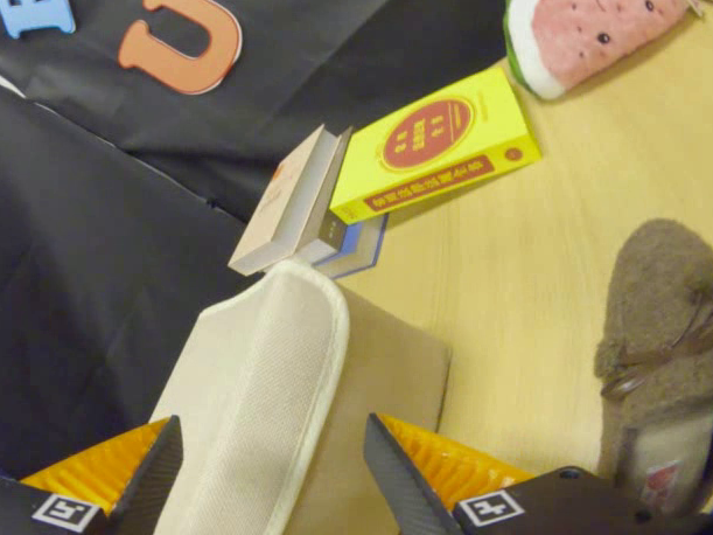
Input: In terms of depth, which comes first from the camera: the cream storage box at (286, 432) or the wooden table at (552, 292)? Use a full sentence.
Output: In the comparison between the cream storage box at (286, 432) and the wooden table at (552, 292), the closer to the camera is the cream storage box.
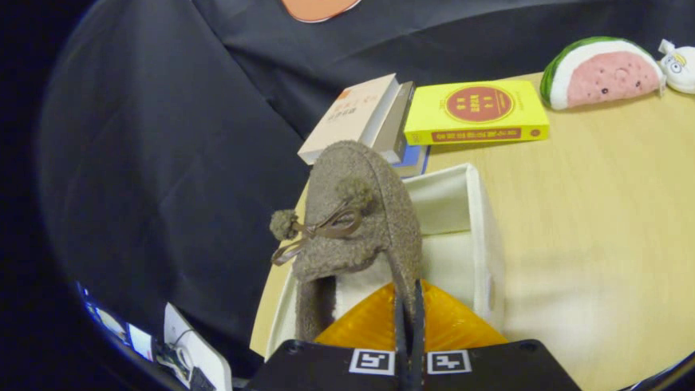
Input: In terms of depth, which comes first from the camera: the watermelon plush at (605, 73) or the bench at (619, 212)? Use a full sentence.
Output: In the comparison between the watermelon plush at (605, 73) and the bench at (619, 212), the closer to the camera is the bench.
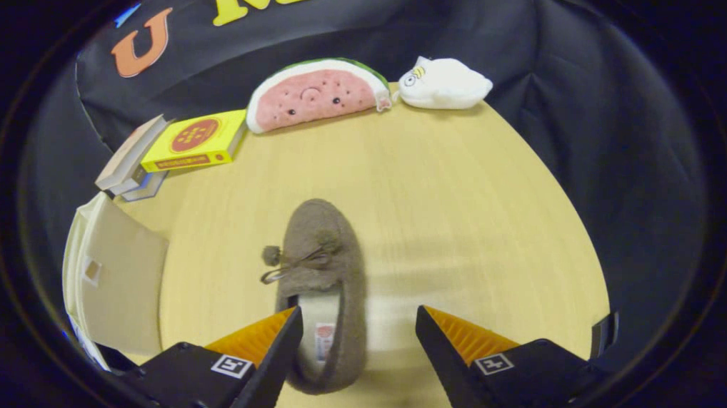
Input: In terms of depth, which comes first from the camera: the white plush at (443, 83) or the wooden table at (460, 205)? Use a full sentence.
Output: In the comparison between the white plush at (443, 83) and the wooden table at (460, 205), the closer to the camera is the wooden table.
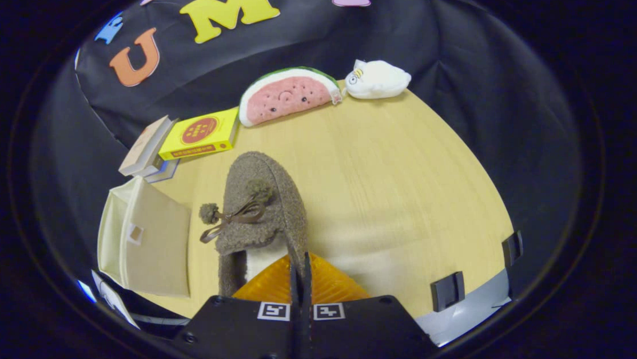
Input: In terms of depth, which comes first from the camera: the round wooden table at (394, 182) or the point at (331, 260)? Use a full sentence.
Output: In the comparison between the round wooden table at (394, 182) and the point at (331, 260), the closer to the camera is the point at (331, 260).
